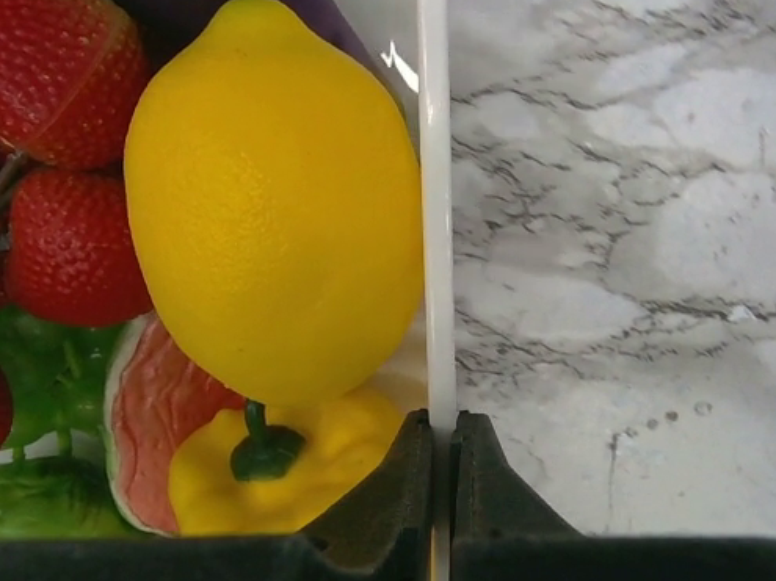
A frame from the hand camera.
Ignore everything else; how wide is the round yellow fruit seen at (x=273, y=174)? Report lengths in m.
0.069
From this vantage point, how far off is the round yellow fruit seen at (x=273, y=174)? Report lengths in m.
0.110
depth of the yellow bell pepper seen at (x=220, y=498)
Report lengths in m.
0.160
